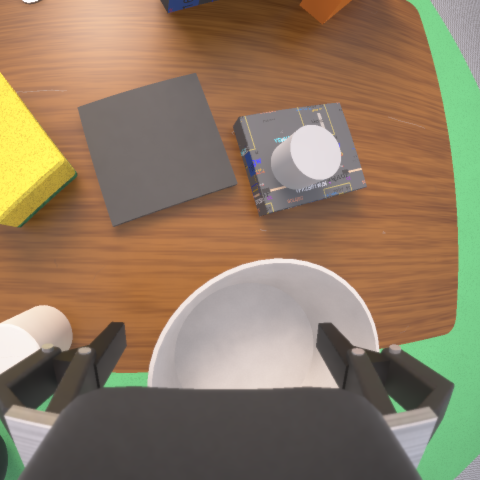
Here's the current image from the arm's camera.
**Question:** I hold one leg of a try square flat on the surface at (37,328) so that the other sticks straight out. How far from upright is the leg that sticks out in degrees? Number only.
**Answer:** 90

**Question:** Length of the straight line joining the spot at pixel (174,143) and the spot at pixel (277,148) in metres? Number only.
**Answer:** 0.070

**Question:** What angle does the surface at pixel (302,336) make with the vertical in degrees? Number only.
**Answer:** 90

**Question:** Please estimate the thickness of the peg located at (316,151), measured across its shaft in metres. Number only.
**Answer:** 0.035

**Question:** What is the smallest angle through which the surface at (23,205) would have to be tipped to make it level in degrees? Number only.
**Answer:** 89

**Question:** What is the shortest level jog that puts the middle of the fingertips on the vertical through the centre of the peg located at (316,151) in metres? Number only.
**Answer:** 0.118

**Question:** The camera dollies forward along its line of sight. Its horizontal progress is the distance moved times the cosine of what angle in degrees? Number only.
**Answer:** 75

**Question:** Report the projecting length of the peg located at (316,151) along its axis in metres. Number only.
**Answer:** 0.035

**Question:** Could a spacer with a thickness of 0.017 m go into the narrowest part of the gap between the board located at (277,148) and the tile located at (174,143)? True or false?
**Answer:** False.

